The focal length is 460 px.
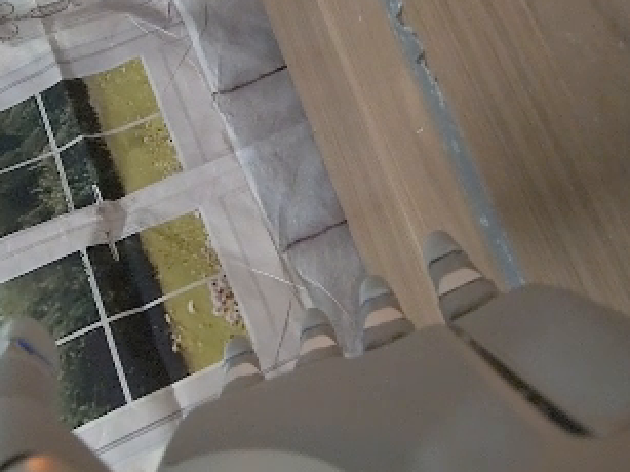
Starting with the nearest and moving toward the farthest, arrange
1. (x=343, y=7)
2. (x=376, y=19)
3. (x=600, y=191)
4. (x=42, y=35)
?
(x=600, y=191)
(x=376, y=19)
(x=343, y=7)
(x=42, y=35)

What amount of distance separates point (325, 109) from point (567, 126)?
282mm

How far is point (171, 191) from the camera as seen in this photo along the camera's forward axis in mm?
472

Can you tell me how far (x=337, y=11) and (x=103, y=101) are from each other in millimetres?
308

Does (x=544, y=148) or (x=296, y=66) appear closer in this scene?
(x=544, y=148)

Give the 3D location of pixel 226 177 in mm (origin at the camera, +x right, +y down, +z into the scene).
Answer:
(-98, -58, 485)

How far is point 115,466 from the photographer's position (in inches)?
14.77

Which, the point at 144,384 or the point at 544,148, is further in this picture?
the point at 144,384

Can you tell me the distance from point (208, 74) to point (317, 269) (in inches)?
9.51

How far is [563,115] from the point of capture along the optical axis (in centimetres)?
16.6

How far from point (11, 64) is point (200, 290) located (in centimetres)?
33.6

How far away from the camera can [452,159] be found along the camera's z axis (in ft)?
0.797

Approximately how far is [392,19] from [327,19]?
10.8cm

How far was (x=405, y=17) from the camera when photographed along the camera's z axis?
9.40 inches

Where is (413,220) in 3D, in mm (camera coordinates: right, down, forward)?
(63, -9, 319)

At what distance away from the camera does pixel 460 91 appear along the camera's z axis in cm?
21.6

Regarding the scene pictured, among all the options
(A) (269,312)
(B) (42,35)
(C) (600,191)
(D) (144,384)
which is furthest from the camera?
(B) (42,35)

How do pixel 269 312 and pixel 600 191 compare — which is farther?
pixel 269 312

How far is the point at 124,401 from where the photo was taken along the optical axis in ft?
1.277

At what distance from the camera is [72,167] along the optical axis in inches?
18.06

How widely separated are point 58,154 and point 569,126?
0.470m

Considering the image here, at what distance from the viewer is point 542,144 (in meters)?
0.179

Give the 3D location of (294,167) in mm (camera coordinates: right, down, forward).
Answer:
(-26, -68, 500)
